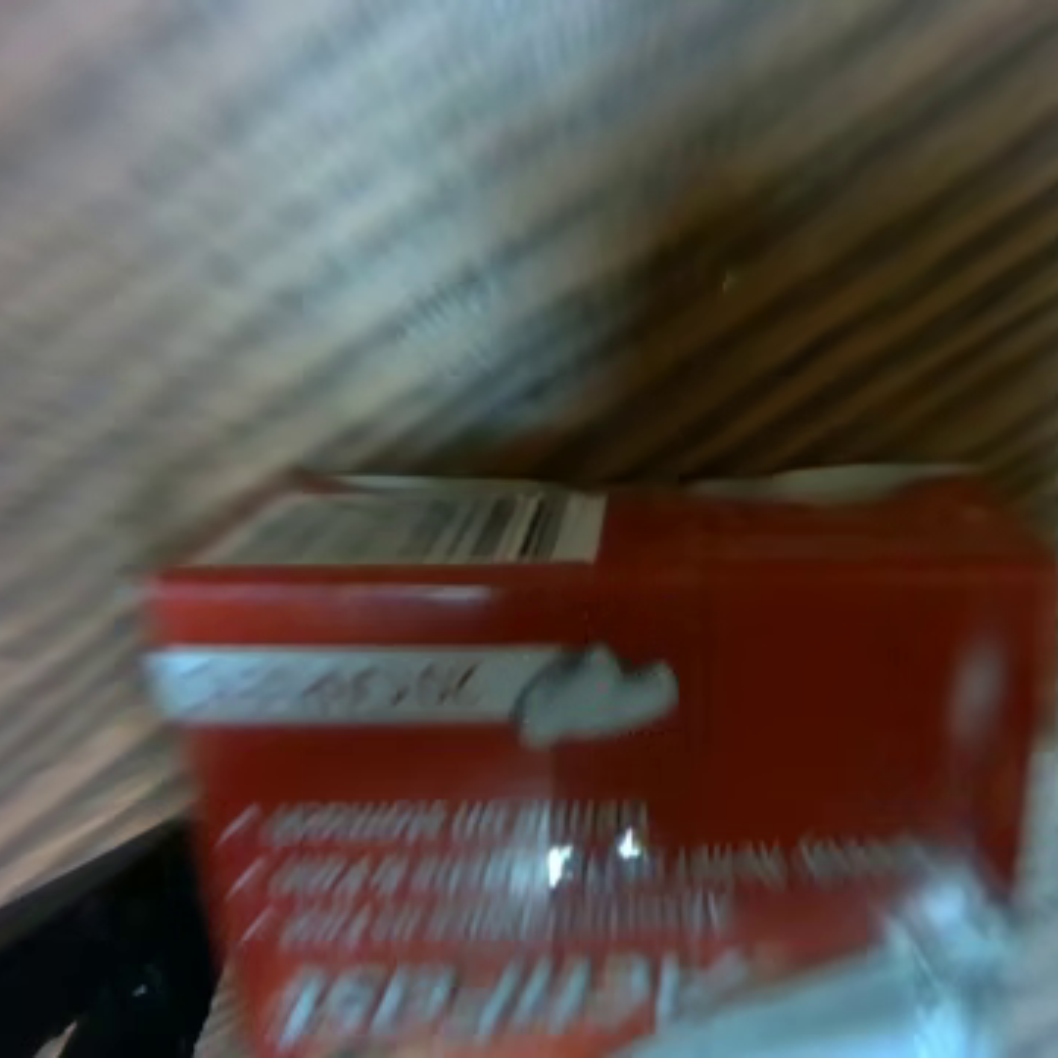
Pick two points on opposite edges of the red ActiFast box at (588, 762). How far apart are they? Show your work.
Real size ≈ 6.6 cm
Edge pixels: (189, 762), (1027, 762)
Apparent size = 1027 − 189 = 838 px
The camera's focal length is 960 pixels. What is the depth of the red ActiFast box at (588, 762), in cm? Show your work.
Depth = focal length × real size ÷ apparent size = 960 × 6.6 ÷ 838 = 7.6 cm
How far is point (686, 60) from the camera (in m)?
0.085
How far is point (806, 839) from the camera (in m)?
0.077
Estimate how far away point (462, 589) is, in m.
0.071
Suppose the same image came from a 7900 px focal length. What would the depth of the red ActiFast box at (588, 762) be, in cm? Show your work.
Depth = focal length × real size ÷ apparent size = 7900 × 6.6 ÷ 838 = 62.2 cm
